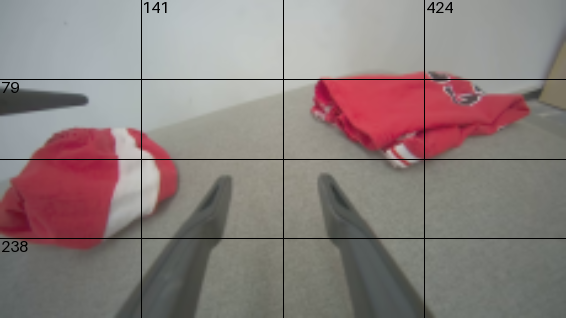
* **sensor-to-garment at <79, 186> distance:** 18.7 centimetres.
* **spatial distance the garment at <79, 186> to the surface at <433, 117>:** 33.9 centimetres.
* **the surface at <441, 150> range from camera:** 20.3 centimetres.
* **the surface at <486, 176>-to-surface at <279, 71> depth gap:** 41.6 centimetres.
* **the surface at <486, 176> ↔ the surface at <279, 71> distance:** 54.7 centimetres.
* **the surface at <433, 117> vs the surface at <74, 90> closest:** The surface at <433, 117>.
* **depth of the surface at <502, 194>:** 17.9 centimetres.
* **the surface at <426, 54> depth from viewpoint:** 65.5 centimetres.
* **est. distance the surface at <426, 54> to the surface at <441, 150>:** 63.8 centimetres.
